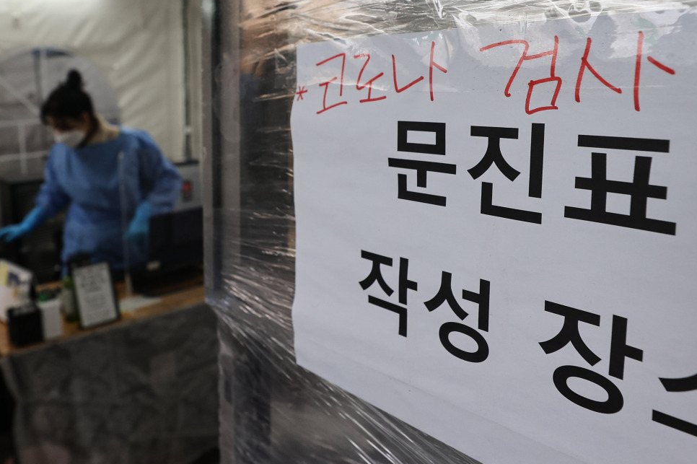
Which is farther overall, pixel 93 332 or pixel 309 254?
pixel 93 332

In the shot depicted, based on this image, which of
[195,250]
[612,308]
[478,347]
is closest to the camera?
[612,308]

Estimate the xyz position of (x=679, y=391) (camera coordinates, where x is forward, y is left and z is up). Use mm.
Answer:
(369, -206, -99)

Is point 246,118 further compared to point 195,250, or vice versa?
point 195,250

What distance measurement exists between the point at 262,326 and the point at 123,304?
1.83 meters

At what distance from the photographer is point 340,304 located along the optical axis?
1.94 ft

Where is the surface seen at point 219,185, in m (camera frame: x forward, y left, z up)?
(0.75, 0.16, 0.06)

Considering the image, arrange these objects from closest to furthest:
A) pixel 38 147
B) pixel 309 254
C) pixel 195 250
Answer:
pixel 309 254
pixel 195 250
pixel 38 147

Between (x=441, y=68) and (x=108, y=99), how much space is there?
4378mm

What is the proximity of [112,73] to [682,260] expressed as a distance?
4.60 meters

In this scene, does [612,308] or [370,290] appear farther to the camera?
[370,290]

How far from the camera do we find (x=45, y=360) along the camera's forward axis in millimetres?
2013

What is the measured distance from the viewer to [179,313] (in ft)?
7.85

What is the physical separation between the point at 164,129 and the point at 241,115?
14.3 feet

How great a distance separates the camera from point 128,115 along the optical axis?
179 inches

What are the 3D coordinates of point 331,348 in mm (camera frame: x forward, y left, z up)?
(611, 17, -117)

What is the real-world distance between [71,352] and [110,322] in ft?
0.54

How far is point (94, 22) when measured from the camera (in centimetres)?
431

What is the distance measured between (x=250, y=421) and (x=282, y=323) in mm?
172

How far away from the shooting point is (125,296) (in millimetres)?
2440

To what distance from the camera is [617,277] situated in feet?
1.27

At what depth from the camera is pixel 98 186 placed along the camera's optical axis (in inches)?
110

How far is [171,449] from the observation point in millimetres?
2533
